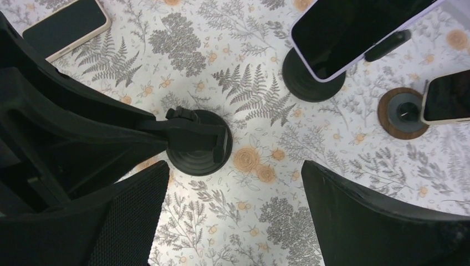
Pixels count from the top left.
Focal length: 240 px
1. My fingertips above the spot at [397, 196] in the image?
Yep
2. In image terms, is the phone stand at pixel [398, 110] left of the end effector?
Nope
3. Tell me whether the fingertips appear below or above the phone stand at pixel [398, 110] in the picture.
Below
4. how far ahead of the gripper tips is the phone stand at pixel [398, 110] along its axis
Approx. 21.7 centimetres
